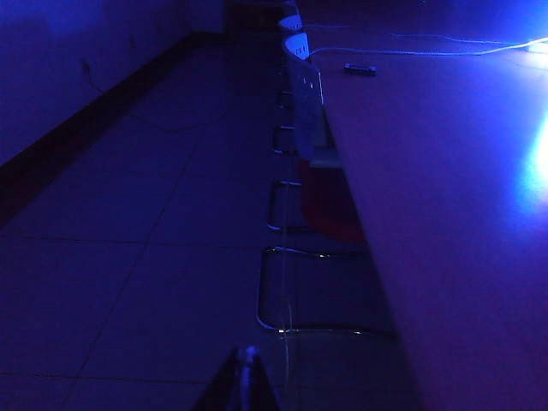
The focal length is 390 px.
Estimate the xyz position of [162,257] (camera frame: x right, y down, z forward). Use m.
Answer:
(-0.459, 0.196, 1.500)

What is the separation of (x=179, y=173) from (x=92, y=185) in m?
0.424

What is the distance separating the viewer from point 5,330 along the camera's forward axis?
47.18 inches

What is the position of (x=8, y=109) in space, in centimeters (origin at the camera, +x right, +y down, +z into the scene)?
(-136.7, -48.8, 195.0)

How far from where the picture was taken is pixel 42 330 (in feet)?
3.947

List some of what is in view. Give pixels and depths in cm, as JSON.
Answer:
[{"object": "floor", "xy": [146, 223], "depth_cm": 167.8}]

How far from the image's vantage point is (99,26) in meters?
2.744

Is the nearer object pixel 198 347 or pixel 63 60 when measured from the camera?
pixel 198 347

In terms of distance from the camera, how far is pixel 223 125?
2693 millimetres

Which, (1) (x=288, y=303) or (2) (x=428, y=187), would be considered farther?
(1) (x=288, y=303)

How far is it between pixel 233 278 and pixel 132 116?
1852 millimetres

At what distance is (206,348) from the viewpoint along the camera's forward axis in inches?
45.83

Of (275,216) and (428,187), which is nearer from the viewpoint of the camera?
(428,187)

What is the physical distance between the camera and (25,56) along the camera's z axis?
204.5 centimetres

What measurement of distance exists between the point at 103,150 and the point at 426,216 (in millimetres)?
2246

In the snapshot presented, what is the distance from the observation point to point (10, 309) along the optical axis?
1269 mm

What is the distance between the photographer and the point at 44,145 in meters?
2.235

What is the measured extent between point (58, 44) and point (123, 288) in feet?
5.788
